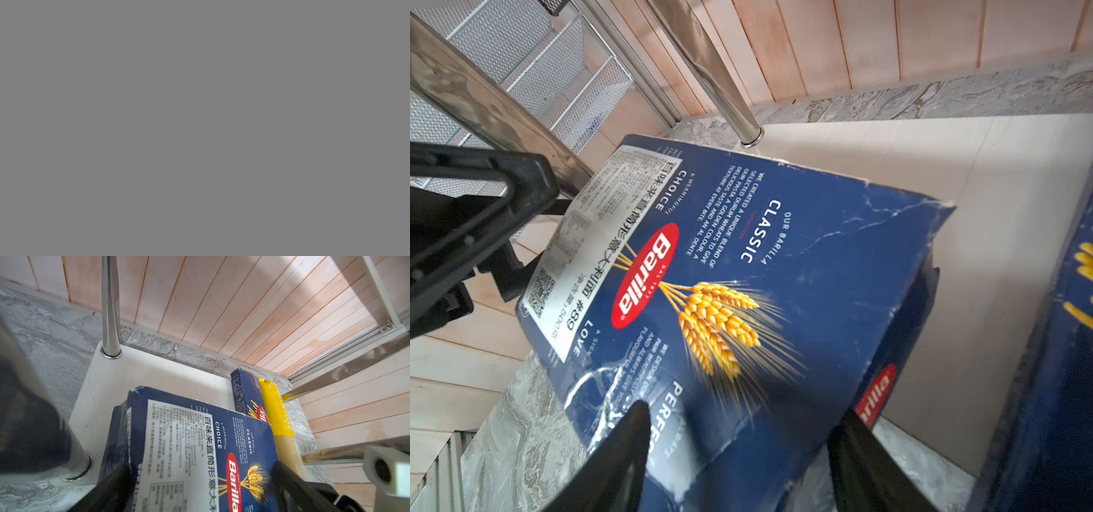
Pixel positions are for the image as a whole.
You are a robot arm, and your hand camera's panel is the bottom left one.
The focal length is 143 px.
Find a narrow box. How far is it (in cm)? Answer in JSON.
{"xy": [244, 393], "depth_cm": 32.1}
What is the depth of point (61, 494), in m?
0.19
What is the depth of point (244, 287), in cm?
36.0
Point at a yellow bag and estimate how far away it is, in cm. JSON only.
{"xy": [277, 411], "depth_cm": 37.2}
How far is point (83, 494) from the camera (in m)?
0.20
